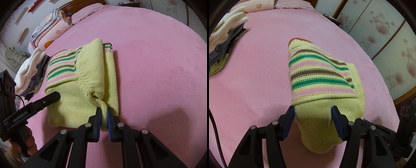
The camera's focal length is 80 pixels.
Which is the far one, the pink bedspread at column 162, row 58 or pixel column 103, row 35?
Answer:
pixel column 103, row 35
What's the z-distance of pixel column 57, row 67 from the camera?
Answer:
15.3 centimeters
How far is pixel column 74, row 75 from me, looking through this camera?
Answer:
12.7 centimeters
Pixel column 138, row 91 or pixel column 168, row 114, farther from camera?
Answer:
pixel column 138, row 91
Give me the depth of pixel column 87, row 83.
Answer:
11.5 centimeters
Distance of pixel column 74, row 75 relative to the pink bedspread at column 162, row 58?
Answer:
16.1 centimeters
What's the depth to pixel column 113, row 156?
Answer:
7.8 centimeters
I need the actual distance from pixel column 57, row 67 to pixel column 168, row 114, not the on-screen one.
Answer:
22.1 centimeters
